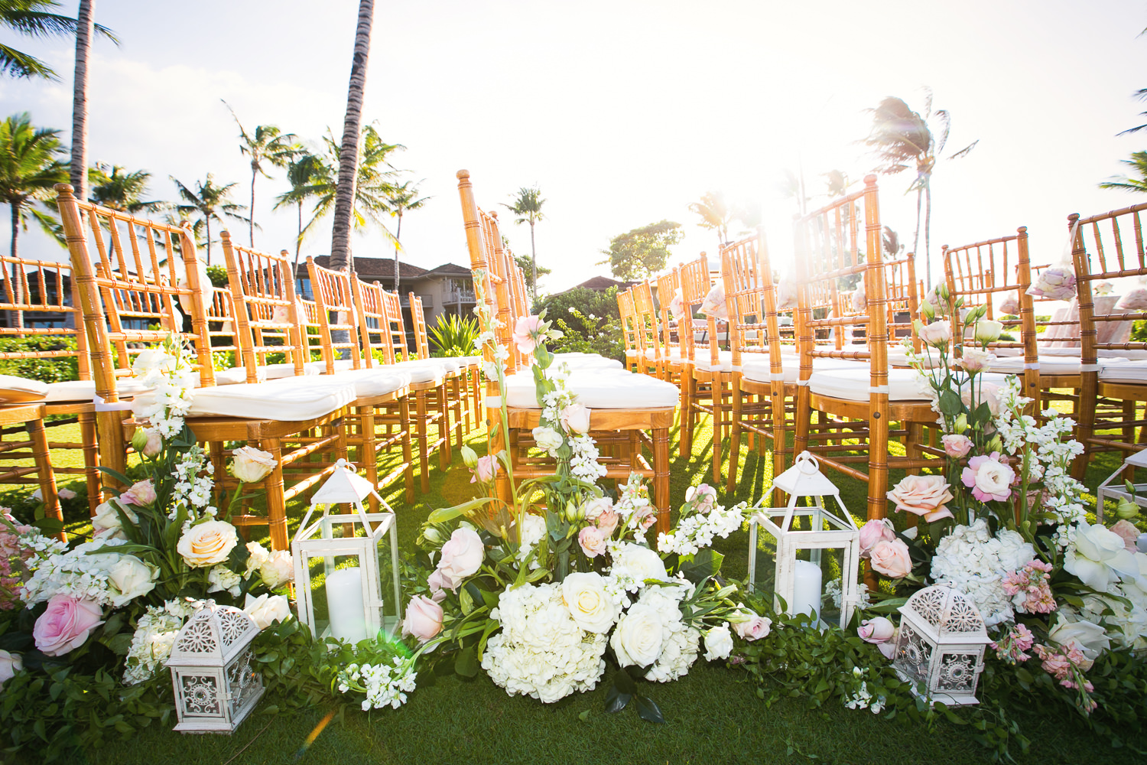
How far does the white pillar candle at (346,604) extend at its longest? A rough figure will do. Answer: about 13 centimetres
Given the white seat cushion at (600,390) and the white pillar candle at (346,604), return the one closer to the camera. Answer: the white pillar candle
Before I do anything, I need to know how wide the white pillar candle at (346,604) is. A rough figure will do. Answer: about 6 centimetres
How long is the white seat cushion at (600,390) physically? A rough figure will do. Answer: about 38 centimetres
